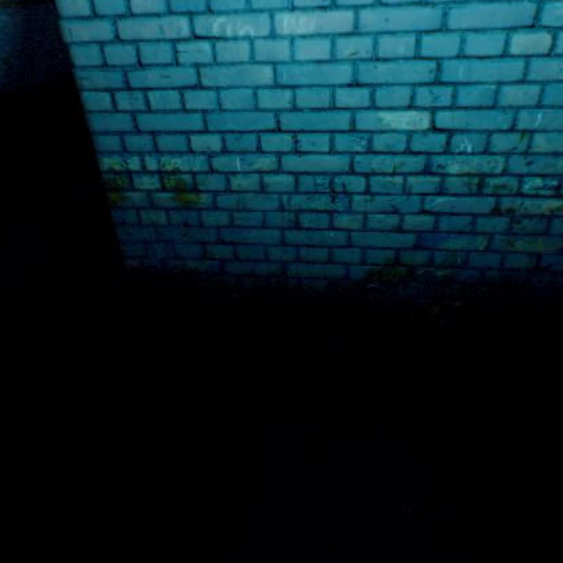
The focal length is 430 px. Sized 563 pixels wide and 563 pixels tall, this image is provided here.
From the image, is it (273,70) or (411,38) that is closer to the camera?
(411,38)

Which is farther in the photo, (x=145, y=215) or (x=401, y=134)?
(x=145, y=215)

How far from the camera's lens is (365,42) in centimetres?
150

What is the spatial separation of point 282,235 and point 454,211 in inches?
30.6

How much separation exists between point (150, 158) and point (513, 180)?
1.57 meters

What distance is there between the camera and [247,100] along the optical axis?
1688 millimetres

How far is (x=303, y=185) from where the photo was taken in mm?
1881

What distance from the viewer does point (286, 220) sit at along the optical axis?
1.99 meters

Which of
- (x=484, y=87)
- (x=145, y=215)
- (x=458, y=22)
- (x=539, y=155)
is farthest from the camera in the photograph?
(x=145, y=215)

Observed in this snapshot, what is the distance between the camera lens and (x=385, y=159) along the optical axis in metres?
1.76

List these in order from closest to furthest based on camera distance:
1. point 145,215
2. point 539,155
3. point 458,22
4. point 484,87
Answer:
point 458,22
point 484,87
point 539,155
point 145,215

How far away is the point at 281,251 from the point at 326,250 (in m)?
0.22

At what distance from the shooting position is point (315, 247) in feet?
6.76

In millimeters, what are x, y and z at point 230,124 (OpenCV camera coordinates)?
(-219, -670, 1759)

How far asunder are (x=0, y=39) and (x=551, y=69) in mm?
8406

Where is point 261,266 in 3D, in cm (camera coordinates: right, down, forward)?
(-10, -9, 217)

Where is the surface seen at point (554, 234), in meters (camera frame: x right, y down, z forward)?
(1.19, -0.22, 1.87)

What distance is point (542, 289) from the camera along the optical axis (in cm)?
204

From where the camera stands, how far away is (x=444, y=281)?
6.82 feet

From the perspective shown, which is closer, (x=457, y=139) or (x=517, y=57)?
(x=517, y=57)

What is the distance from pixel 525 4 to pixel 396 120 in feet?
1.87

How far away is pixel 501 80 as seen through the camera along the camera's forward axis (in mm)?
1525

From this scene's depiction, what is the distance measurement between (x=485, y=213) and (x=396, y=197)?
0.39 m
